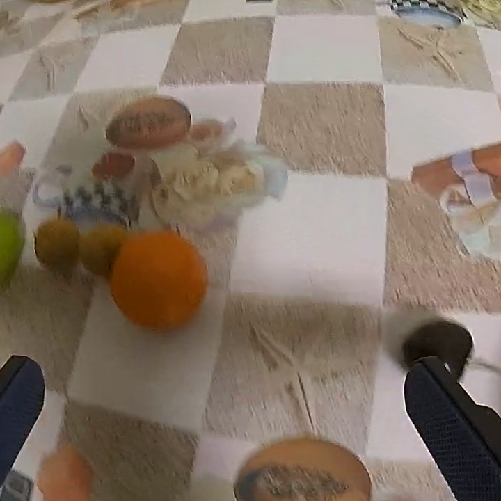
Question: If we keep only the pixel columns to the right of the round orange fruit at (159, 275)'s center, is the dark round fruit at (441, 338)'s center kept?
Answer: yes

Question: If a caption for this image read 'the dark round fruit at (441, 338) is on the right, the round orange fruit at (159, 275) is on the left', would the caption contain an error?
Answer: no

